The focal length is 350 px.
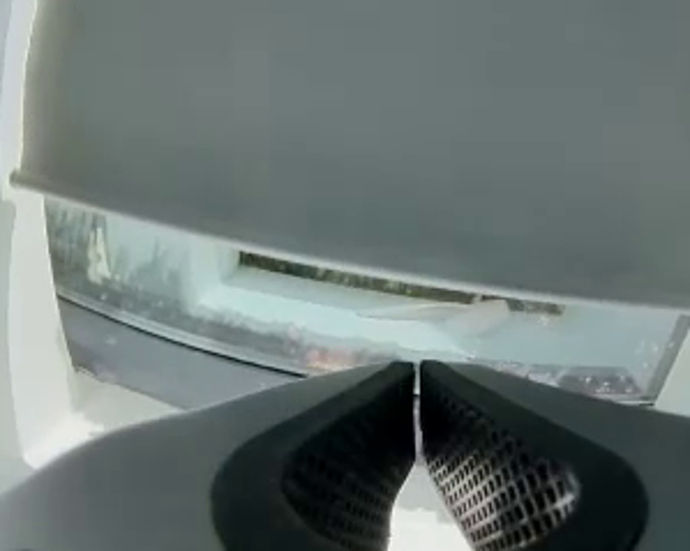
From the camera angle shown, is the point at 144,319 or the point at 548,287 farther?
the point at 144,319

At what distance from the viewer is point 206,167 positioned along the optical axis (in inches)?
9.63

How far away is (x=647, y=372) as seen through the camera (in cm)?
45.8

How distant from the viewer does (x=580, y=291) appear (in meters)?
0.230

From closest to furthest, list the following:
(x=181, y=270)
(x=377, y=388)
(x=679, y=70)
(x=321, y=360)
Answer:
(x=377, y=388), (x=679, y=70), (x=321, y=360), (x=181, y=270)

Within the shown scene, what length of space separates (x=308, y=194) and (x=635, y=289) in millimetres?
264

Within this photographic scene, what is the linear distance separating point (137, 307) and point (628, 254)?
2.263 ft

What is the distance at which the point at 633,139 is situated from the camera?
0.174m

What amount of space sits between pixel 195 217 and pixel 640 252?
343 millimetres

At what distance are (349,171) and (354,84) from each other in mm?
58

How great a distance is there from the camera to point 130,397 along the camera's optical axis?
48.9 centimetres

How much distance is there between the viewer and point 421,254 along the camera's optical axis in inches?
9.50

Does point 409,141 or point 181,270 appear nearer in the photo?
point 409,141

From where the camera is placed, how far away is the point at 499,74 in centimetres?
17.7

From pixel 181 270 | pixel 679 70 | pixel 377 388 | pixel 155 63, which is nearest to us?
pixel 377 388

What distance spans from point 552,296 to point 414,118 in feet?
0.551

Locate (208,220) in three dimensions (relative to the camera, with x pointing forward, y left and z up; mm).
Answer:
(261, 103, 39)

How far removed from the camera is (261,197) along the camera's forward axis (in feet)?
0.807

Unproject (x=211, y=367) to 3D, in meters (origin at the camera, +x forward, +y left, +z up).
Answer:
(0.504, 0.189, -0.133)

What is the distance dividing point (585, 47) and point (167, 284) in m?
0.686

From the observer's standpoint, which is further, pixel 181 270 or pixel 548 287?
pixel 181 270

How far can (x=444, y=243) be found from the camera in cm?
23.5

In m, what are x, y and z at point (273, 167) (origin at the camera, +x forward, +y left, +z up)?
(0.234, 0.051, 0.073)
